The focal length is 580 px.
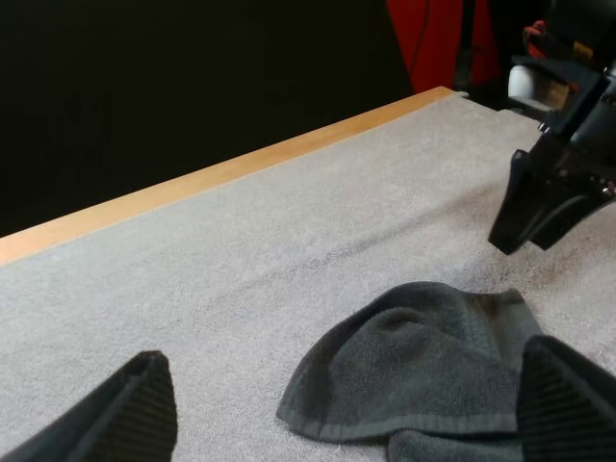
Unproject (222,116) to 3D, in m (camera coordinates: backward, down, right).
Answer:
(-1.303, -0.276, -0.216)

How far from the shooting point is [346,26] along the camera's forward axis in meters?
1.43

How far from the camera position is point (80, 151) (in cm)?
114.7

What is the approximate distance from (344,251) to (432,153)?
0.22m

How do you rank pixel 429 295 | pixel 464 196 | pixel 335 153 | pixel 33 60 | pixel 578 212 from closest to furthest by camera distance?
pixel 578 212
pixel 429 295
pixel 464 196
pixel 335 153
pixel 33 60

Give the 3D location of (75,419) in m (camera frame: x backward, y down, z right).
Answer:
(-0.076, 0.023, -0.031)

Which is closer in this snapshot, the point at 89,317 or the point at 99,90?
the point at 89,317

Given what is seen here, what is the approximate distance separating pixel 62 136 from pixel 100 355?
0.74 meters

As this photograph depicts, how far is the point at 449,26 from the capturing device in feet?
5.26

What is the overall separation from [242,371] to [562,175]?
0.929 feet

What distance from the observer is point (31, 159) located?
3.606ft

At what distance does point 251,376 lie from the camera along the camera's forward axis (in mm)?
473

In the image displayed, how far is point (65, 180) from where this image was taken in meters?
1.15

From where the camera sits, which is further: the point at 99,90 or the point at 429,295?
the point at 99,90

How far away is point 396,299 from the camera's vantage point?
49.0 centimetres

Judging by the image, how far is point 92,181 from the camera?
3.880ft

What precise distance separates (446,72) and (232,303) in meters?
1.34
